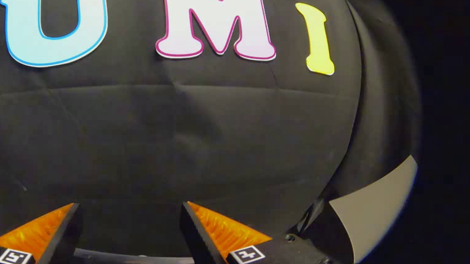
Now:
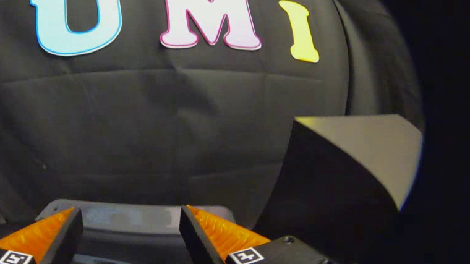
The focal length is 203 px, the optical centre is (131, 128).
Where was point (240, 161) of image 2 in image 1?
[239, 186]
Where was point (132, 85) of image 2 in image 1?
[119, 104]
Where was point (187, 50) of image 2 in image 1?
[188, 61]
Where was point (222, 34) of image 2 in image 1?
[232, 42]
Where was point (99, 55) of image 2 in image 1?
[79, 66]
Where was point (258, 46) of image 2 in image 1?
[272, 56]
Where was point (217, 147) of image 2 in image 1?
[216, 172]
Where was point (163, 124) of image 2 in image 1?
[156, 149]
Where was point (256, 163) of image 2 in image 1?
[257, 186]
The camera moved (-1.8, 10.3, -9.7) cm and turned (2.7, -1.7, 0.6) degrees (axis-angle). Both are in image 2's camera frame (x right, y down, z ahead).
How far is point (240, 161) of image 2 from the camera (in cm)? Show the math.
Match in image 1: (239, 186)
Lens distortion: too large to triangulate
Estimated depth ≈ 65.5 cm
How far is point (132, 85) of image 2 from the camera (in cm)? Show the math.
Match in image 1: (119, 104)
Lens distortion: too large to triangulate
Estimated depth ≈ 59.6 cm
